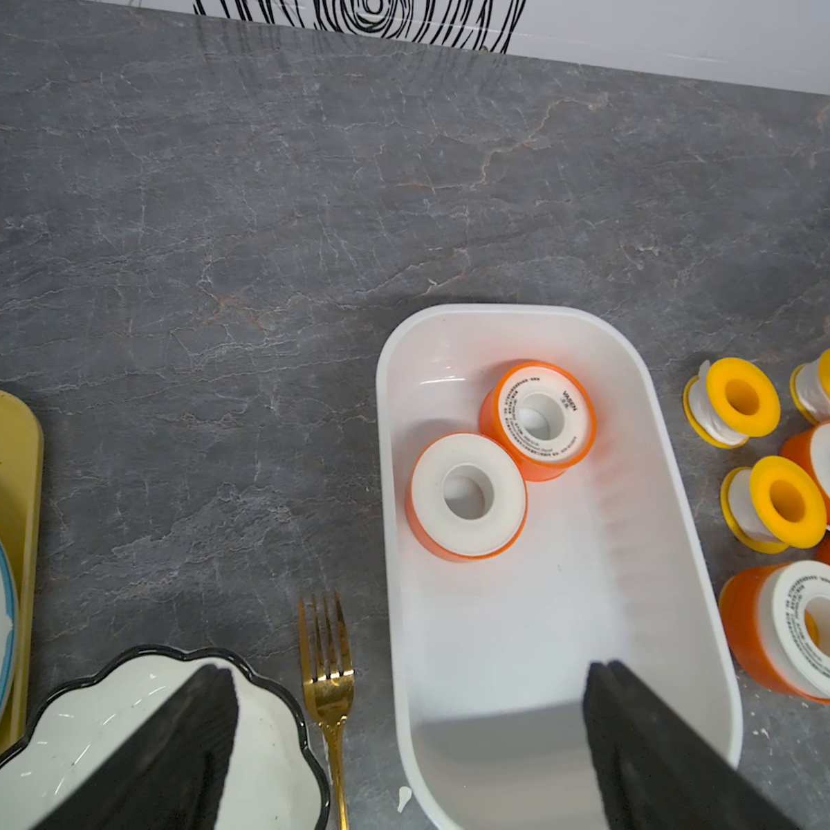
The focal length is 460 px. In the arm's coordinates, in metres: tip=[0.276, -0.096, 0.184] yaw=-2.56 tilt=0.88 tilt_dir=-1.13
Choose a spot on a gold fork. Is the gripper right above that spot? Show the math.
Gold fork: at (327, 672)
Where the gripper would land: (353, 649)
Offset right in the image ~ -0.014 m
Offset up in the image ~ -0.011 m
Image right, in the arm's axes = (cos(yaw), sin(yaw)) = (cos(-2.56), sin(-2.56)) = (-0.836, -0.549)
Image up, in the arm's axes = (-sin(yaw), cos(yaw)) = (0.549, -0.836)
Move = offset right * image right + offset up * image up = -0.014 * (-0.836, -0.549) + (-0.011) * (0.549, -0.836) = (0.006, 0.017) m
New position = tip + move = (0.276, -0.096) + (0.006, 0.017) = (0.282, -0.079) m
Length of the move = sqrt(0.006**2 + 0.017**2) = 0.018 m
Lined up (within 0.02 m)? 0.018 < 0.02, so yes
